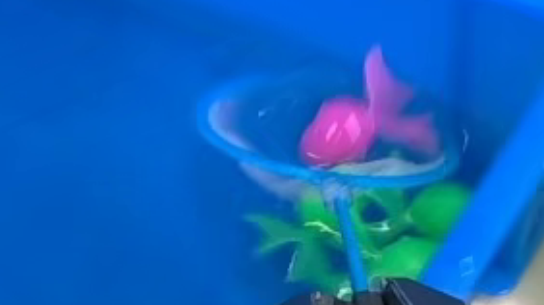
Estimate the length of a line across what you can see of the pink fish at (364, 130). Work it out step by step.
Actual span ≈ 3.4 cm
Edge pixels: (320, 165), (413, 93)
Span in the image = √((413 − 320)² + (165 − 93)²) = 118 px
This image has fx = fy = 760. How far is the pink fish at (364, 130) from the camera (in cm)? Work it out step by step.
Depth = focal length × actual span / span in the image = 760 × 3.4 / 118 = 21.9 cm
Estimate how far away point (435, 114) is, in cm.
21.9
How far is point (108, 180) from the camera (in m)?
0.237
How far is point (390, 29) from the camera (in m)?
0.207
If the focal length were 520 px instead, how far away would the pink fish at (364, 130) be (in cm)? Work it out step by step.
Depth = focal length × actual span / span in the image = 520 × 3.4 / 118 = 15.0 cm
